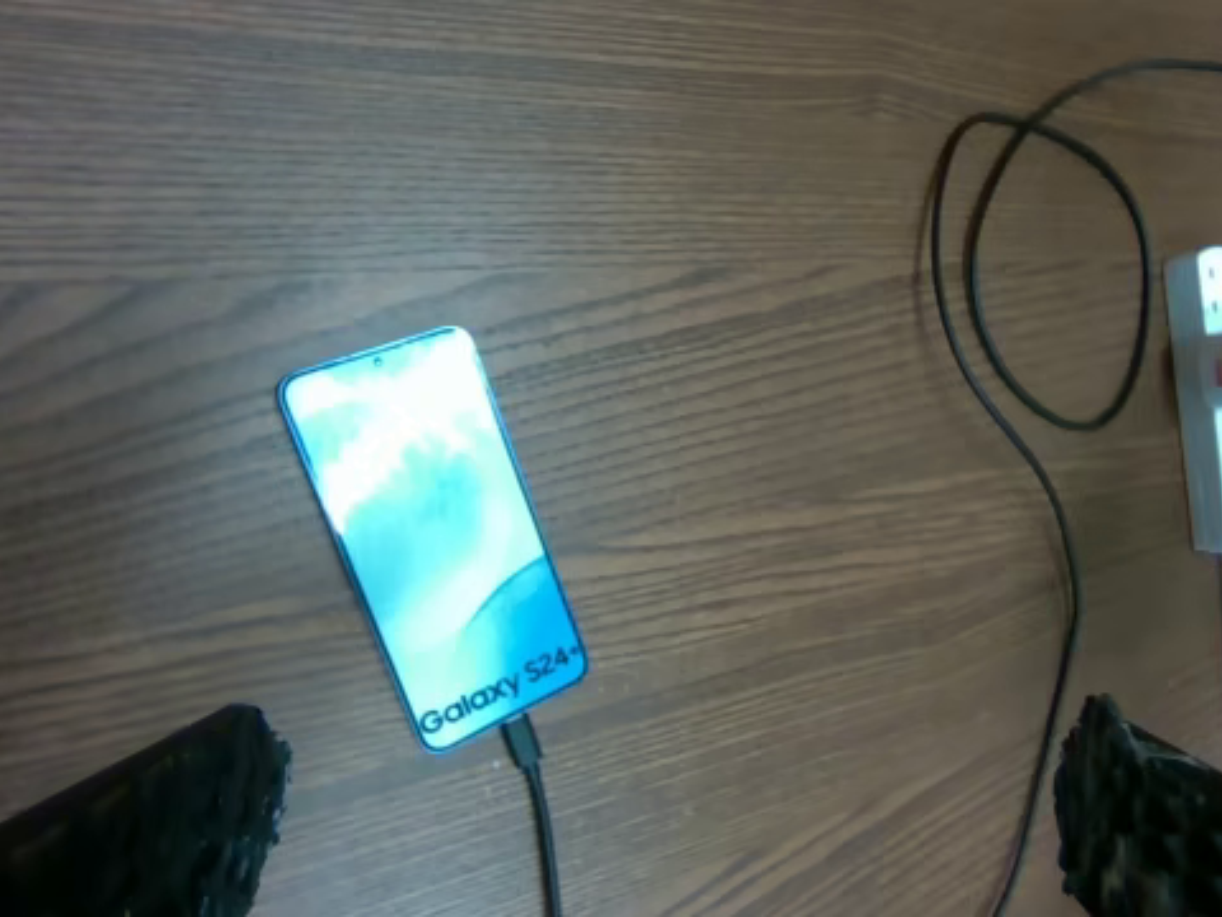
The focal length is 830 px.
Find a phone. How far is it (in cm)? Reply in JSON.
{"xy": [393, 421], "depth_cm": 31.9}
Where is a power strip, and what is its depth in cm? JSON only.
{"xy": [1207, 291], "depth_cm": 54.2}
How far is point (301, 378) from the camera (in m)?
0.304
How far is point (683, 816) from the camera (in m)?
0.386
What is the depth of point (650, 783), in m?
0.378
